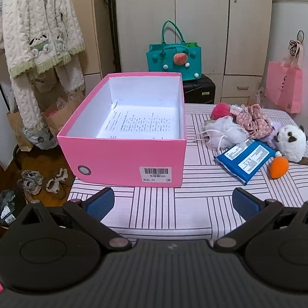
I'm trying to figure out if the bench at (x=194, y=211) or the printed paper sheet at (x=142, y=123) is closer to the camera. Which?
the bench
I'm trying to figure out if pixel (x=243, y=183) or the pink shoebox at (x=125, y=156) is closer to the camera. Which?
the pink shoebox at (x=125, y=156)
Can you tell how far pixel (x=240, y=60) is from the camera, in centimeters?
106.9 centimeters
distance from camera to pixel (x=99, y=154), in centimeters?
27.4 centimeters
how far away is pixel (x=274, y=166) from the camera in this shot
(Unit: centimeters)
30.4 centimeters
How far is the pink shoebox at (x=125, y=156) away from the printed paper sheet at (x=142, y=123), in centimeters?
21.0 centimeters
